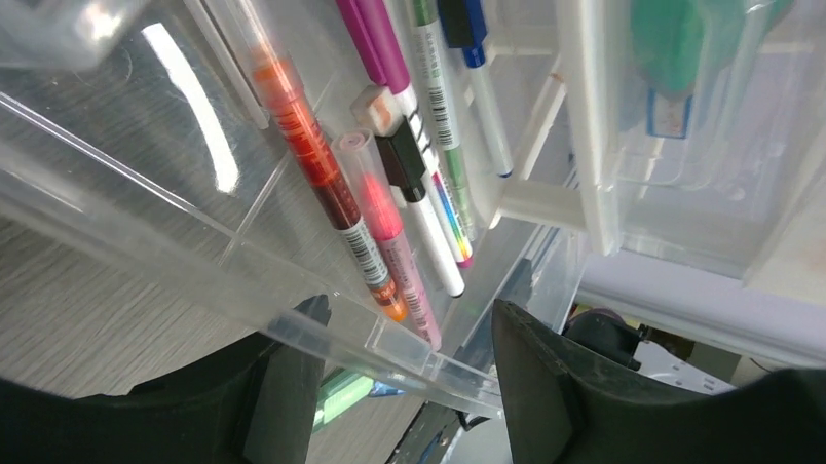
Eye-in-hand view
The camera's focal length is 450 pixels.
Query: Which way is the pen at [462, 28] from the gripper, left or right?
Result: right
